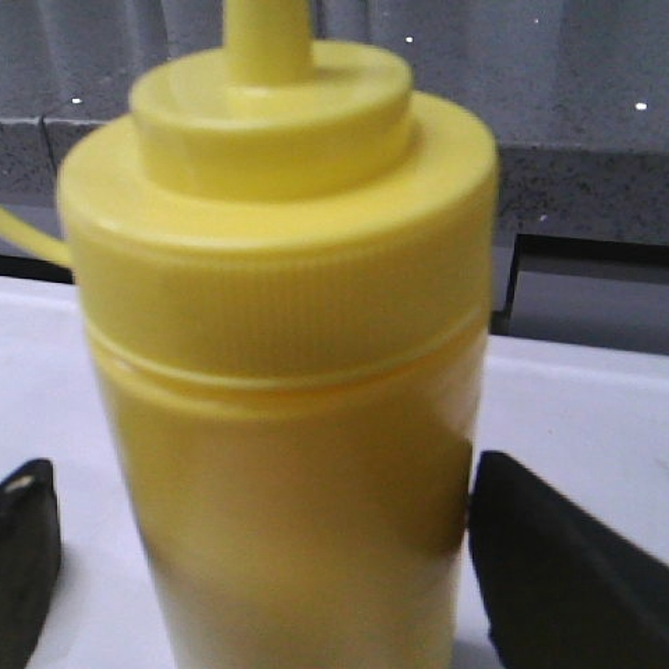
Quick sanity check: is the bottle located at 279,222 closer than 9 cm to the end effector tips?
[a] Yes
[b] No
a
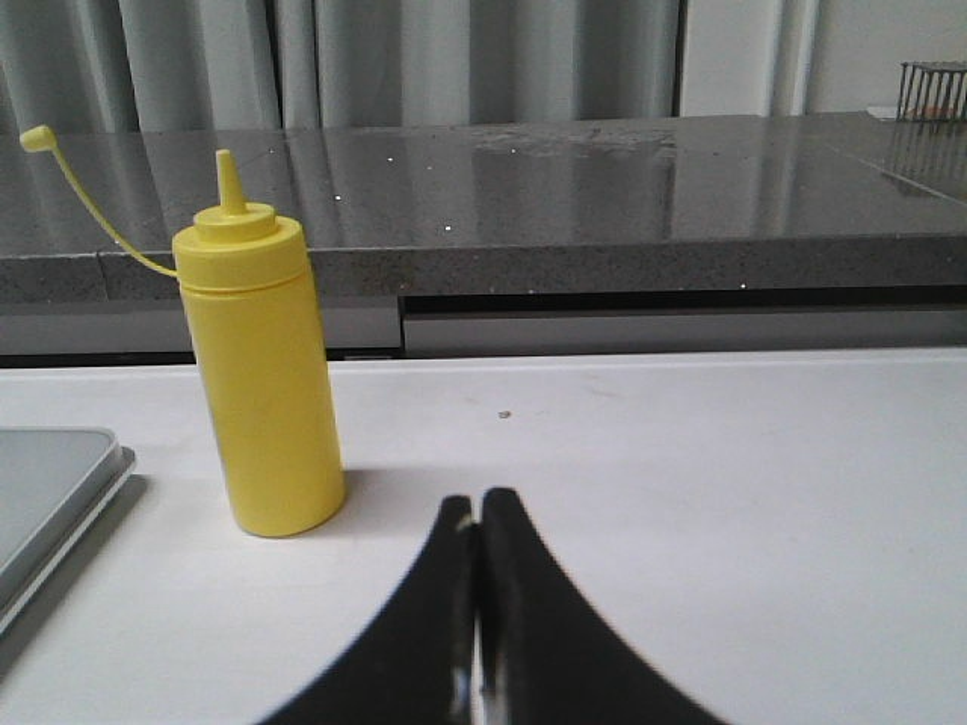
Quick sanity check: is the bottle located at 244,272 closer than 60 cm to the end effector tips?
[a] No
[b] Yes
b
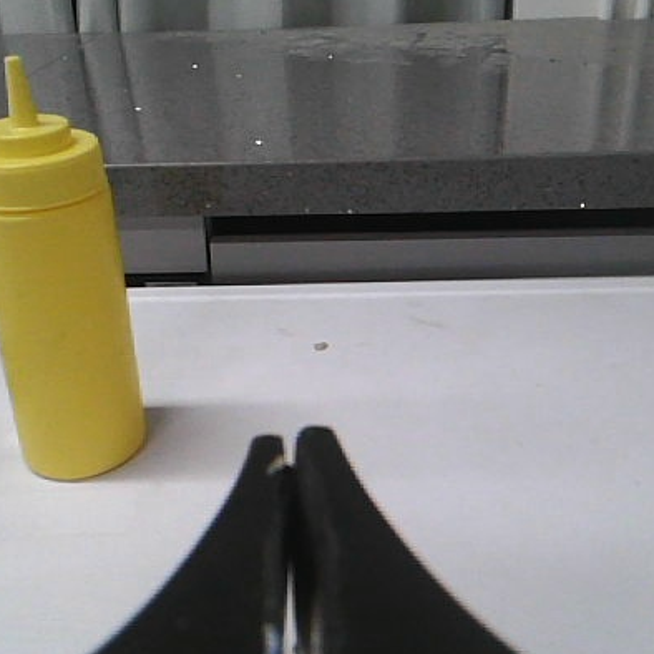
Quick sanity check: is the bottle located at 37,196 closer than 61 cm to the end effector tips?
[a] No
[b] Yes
b
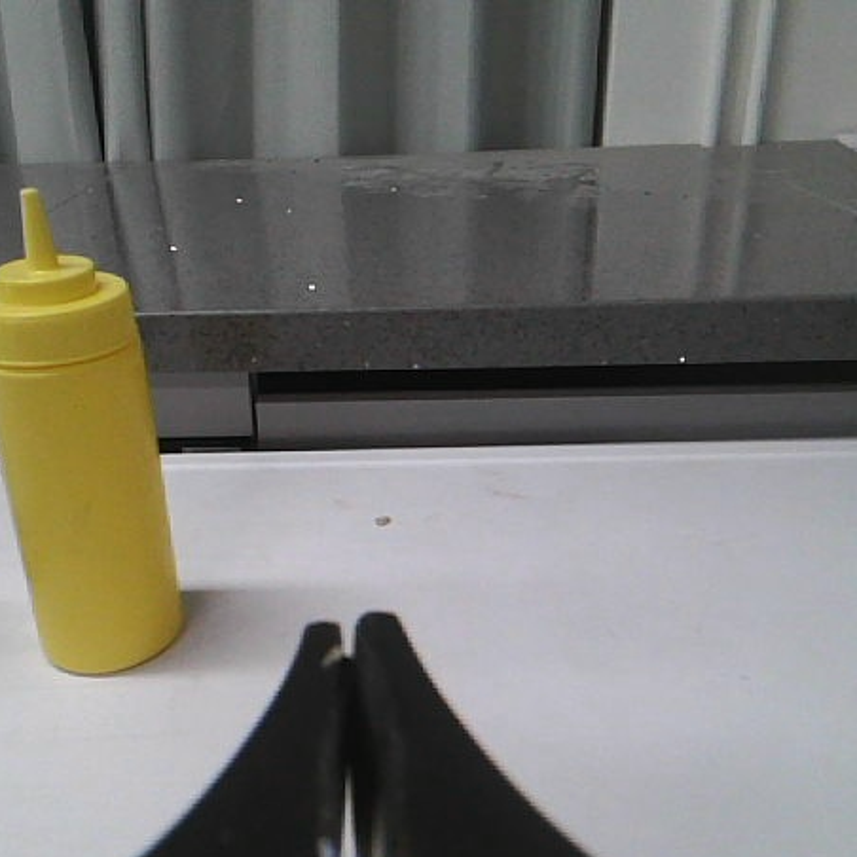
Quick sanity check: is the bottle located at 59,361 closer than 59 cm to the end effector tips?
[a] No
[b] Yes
b
